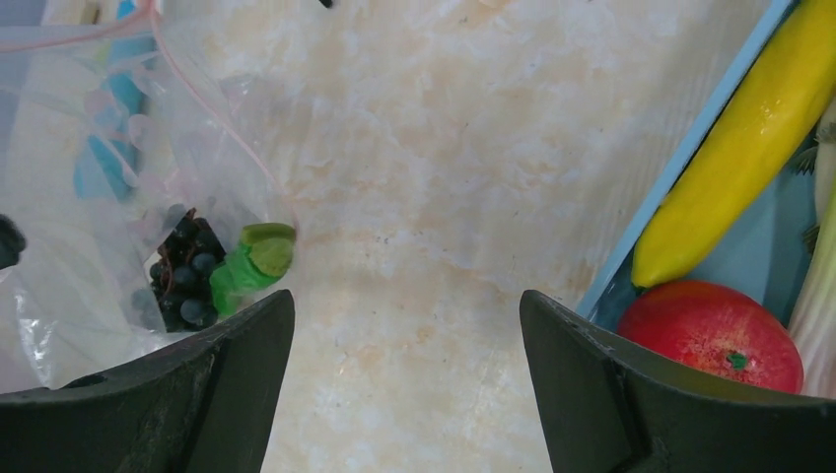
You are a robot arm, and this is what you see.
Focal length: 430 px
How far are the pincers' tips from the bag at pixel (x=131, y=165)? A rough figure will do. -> 41 centimetres.
